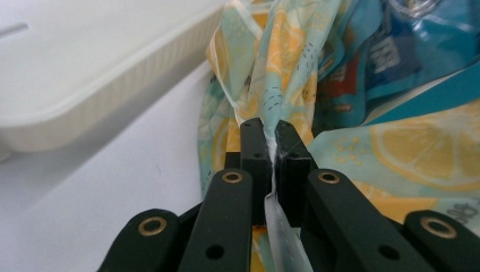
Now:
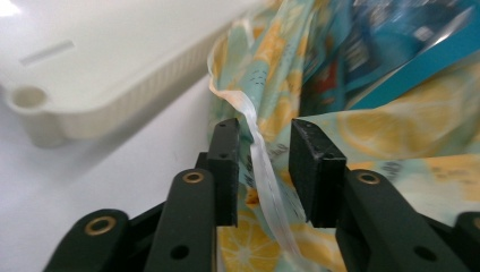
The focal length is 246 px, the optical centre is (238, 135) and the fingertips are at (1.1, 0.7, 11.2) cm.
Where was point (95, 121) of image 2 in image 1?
[52, 133]
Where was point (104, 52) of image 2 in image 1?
[70, 39]
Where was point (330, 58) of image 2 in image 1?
[349, 55]
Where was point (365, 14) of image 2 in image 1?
[399, 2]
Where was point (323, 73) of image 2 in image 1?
[338, 72]
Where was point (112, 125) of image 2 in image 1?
[78, 132]
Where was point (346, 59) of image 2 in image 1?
[372, 58]
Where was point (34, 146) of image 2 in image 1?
out of view
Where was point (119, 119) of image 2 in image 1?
[87, 125]
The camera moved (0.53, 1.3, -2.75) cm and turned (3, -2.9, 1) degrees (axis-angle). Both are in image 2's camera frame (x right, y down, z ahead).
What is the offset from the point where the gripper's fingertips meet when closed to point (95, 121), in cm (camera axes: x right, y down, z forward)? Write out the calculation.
Match in image 1: (52, 133)
Lens distortion: small
Without the rotation = (52, 133) rotated by (-3, 2.9, -1) degrees = (71, 149)
Parallax in y = 149 - 121 = 28 px
Pixels from centre = 149 - 135 = 14 px
Depth = (focal length * move down - pixels from centre * move ahead) / parallax = (246 * 1.3 - 14 * (-2.75)) / 28 = (319.8 - (-38.5)) / 28 = 358.3 / 28 = 12.8 cm
Right of the camera = (x - centre x) * depth / focal length = (95 - 238) * 12.8 / 246 = -7.4 cm
Down from the camera = (y - centre y) * depth / focal length = (121 - 135) * 12.8 / 246 = -0.7 cm
Offset = (right, down, depth) - fingertips = (-7.4, -0.7, 12.8) - (1.1, 0.7, 11.2) = (-8.5, -1.4, 1.6) cm
Between the fingers? no
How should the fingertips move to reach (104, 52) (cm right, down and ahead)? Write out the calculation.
Match in image 1: (70, 39)
Lens distortion: small
Without the rotation = (70, 39) rotated by (-3, 2.9, -1) degrees = (89, 59)
Parallax in x = 89 - 104 = -15 px
Pixels from centre = 89 - 238 = -149 px
Depth = (focal length * move right - pixels from centre * move ahead) / parallax = (246 * 0.53 - (-149) * (-2.75)) / (-15) = (130.38 - 409.75) / (-15) = -279.37 / (-15) = 18.6 cm
Right of the camera = (x - centre x) * depth / focal length = (104 - 238) * 18.6 / 246 = -10.1 cm
Down from the camera = (y - centre y) * depth / focal length = (52 - 135) * 18.6 / 246 = -6.3 cm
Offset = (right, down, depth) - fingertips = (-10.1, -6.3, 18.6) - (1.1, 0.7, 11.2) = (-11.2, -7.0, 7.4) cm
Between the fingers? no
